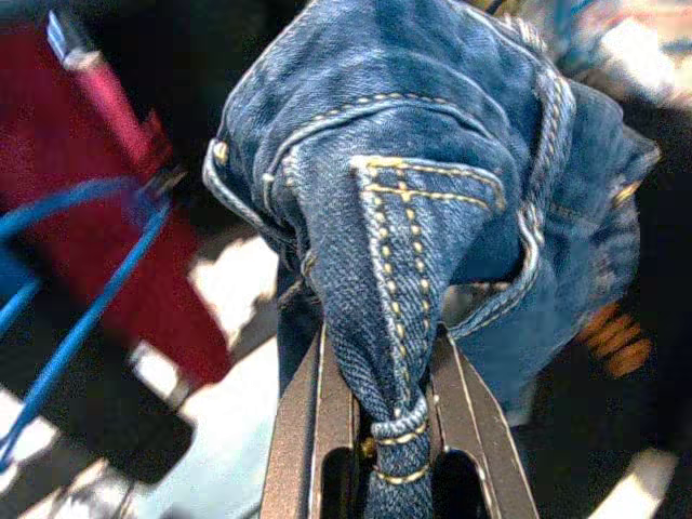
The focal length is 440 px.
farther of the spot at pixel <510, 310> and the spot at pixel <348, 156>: the spot at pixel <510, 310>
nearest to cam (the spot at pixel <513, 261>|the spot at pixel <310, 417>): the spot at pixel <310, 417>
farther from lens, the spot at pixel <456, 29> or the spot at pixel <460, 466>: the spot at pixel <456, 29>
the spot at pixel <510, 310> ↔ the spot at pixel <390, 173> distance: 2.5 inches
